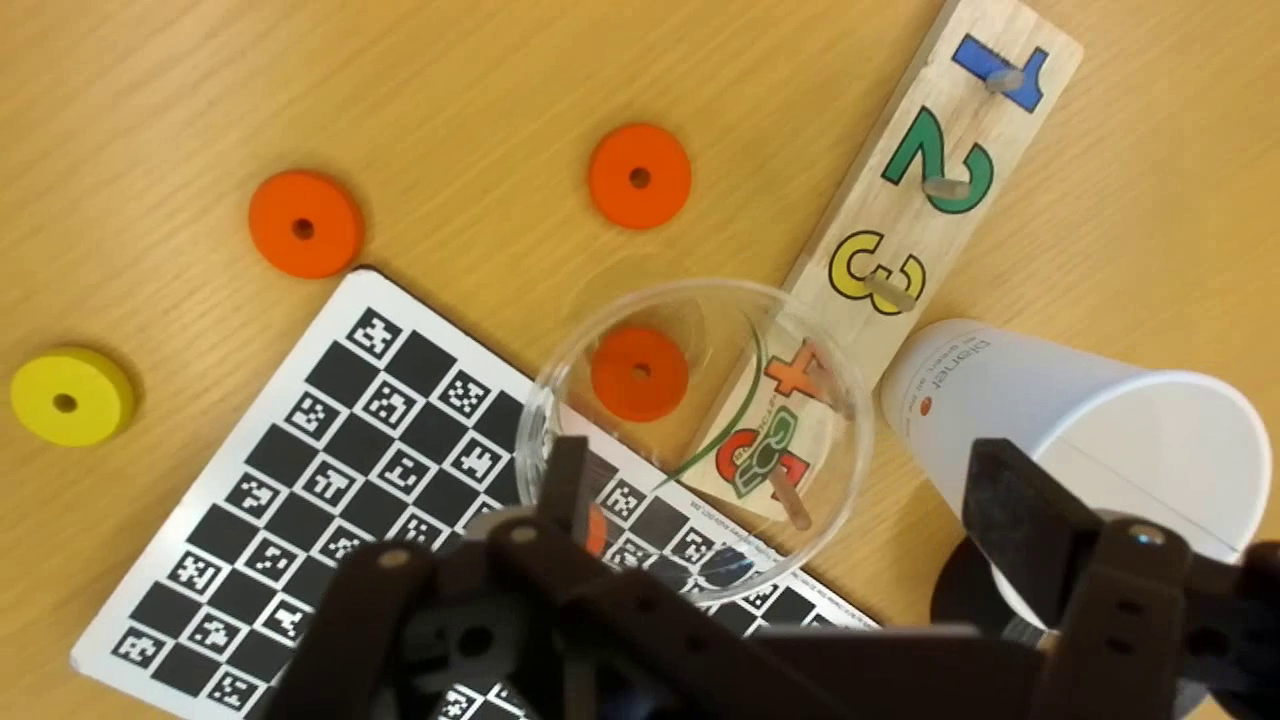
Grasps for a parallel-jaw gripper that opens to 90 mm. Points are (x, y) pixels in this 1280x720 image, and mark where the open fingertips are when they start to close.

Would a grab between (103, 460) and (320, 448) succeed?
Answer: No

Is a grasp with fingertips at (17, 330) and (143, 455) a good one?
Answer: Yes

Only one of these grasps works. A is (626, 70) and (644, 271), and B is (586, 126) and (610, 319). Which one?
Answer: A

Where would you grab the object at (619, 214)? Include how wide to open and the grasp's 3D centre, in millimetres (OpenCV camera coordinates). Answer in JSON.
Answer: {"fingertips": [[588, 238], [688, 108]], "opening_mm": 58, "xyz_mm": [-2, -69, 268]}

